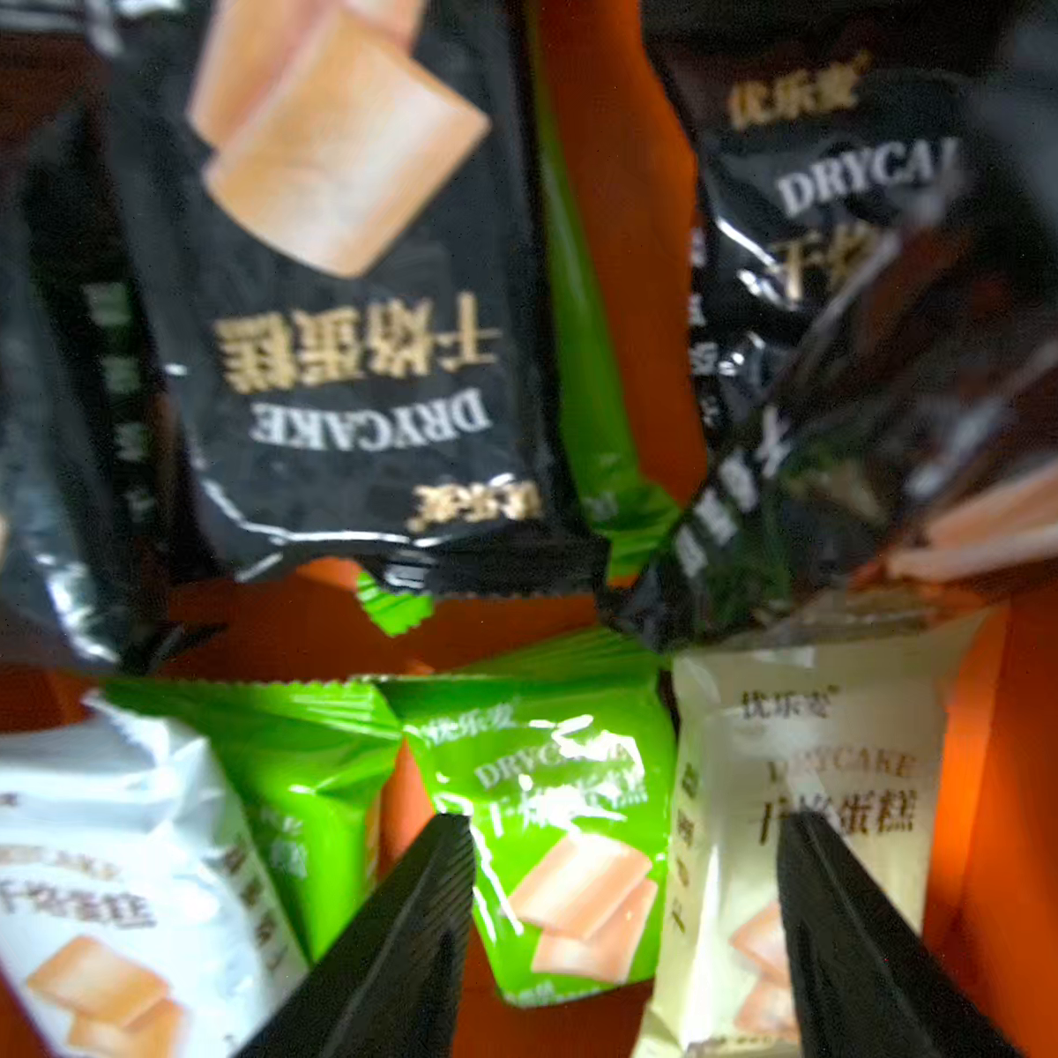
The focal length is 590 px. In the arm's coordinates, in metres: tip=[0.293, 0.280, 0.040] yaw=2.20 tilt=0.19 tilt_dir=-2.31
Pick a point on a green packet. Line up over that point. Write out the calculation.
Green packet: at (548, 762)
Spot straight below the gripper: (629, 803)
Error right in the picture ≈ -0.014 m
Error up in the picture ≈ 0.008 m
Picture right, in the arm's axes = (cos(yaw), sin(yaw)) = (cos(2.20), sin(2.20)) = (-0.589, 0.808)
Picture up, in the arm's axes = (-sin(yaw), cos(yaw)) = (-0.808, -0.589)
Move = error right * picture right + error up * picture up = -0.014 * (-0.589, 0.808) + 0.008 * (-0.808, -0.589) = (0.002, -0.016) m
New position = tip + move = (0.293, 0.280) + (0.002, -0.016) = (0.295, 0.264) m
Distance to move = sqrt(0.002^2 + (-0.016)^2) = 0.016 m
Lined up before the move (within 0.02 m)? 0.016 < 0.02, so yes
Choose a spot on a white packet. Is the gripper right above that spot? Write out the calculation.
White packet: at (84, 828)
Spot straight below the gripper: (629, 803)
Error right in the picture ≈ -0.080 m
Error up in the picture ≈ 0.010 m (measured in the arm's xy plane; from this camera angle, the point appears below the landing spot)
Picture right, in the arm's axes = (cos(yaw), sin(yaw)) = (cos(2.20), sin(2.20)) = (-0.589, 0.808)
Picture up, in the arm's axes = (-sin(yaw), cos(yaw)) = (-0.808, -0.589)
Move = error right * picture right + error up * picture up = -0.080 * (-0.589, 0.808) + 0.010 * (-0.808, -0.589) = (0.039, -0.071) m
New position = tip + move = (0.293, 0.280) + (0.039, -0.071) = (0.332, 0.209) m
Distance to move = sqrt(0.039^2 + (-0.071)^2) = 0.081 m
Lined up (within 0.02 m)? 0.081 >= 0.02, so no
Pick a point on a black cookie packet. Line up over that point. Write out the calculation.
Black cookie packet: at (324, 141)
Spot straight below the gripper: (629, 803)
Error right in the picture ≈ -0.036 m
Error up in the picture ≈ 0.094 m
Picture right, in the arm's axes = (cos(yaw), sin(yaw)) = (cos(2.20), sin(2.20)) = (-0.589, 0.808)
Picture up, in the arm's axes = (-sin(yaw), cos(yaw)) = (-0.808, -0.589)
Move = error right * picture right + error up * picture up = -0.036 * (-0.589, 0.808) + 0.094 * (-0.808, -0.589) = (-0.055, -0.084) m
New position = tip + move = (0.293, 0.280) + (-0.055, -0.084) = (0.238, 0.196) m
Distance to move = sqrt((-0.055)^2 + (-0.084)^2) = 0.100 m
Lined up before the move (within 0.02 m)? 0.100 >= 0.02, so no
